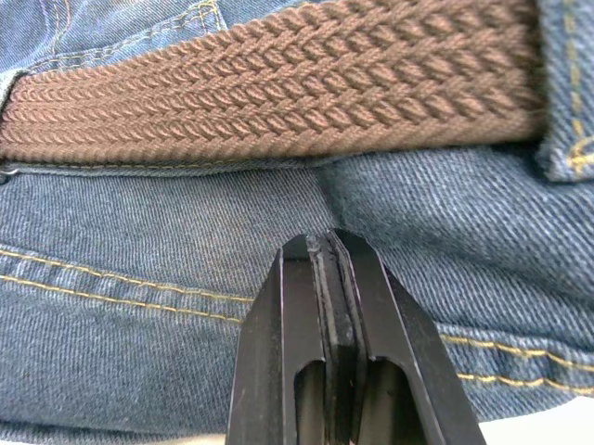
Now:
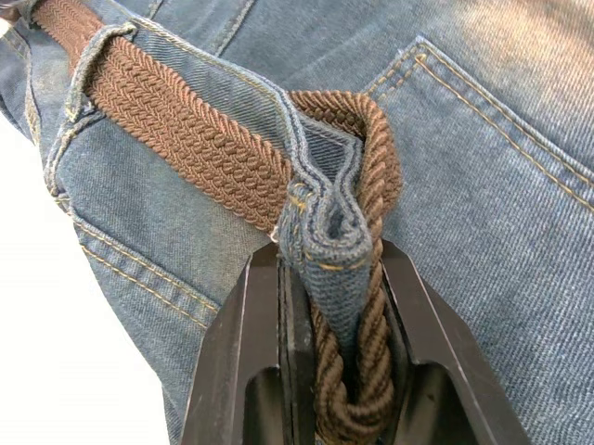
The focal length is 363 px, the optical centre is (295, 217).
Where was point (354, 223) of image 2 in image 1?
moved
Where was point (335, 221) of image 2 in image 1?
moved
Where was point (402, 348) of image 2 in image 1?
on the gripper
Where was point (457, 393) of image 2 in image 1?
on the gripper
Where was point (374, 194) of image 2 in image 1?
moved
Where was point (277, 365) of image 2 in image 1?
on the gripper
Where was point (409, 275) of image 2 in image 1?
on the gripper
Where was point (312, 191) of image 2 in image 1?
moved
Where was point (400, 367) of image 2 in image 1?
on the gripper
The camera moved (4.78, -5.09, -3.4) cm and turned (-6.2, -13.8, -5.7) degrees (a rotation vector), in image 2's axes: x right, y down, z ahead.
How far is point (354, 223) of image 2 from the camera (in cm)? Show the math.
In image 1: it moved, so can't triangulate
Depth by eye ≈ 6.7 cm
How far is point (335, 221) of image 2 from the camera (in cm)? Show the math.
In image 1: it moved, so can't triangulate
Depth by eye ≈ 6.8 cm
